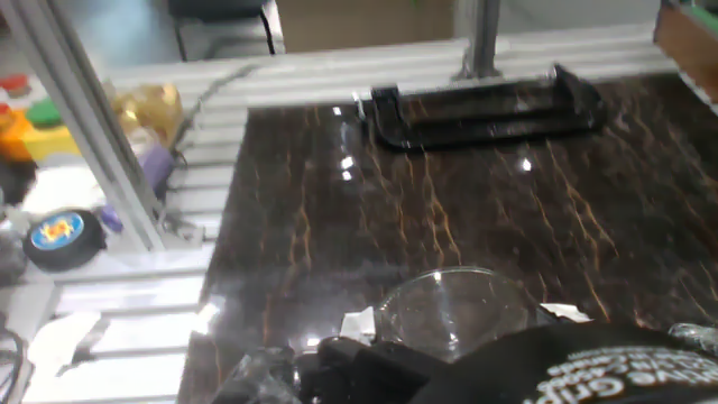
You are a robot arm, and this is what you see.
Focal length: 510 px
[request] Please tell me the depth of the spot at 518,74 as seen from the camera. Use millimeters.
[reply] 609 mm
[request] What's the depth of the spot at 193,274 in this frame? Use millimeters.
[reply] 463 mm
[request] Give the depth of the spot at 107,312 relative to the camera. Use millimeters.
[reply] 443 mm
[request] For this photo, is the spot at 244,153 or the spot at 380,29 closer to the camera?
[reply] the spot at 244,153
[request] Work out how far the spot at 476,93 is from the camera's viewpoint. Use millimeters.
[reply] 592 mm
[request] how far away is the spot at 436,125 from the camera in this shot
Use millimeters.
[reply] 560 mm
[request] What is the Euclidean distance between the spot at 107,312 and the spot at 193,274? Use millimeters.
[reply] 77 mm
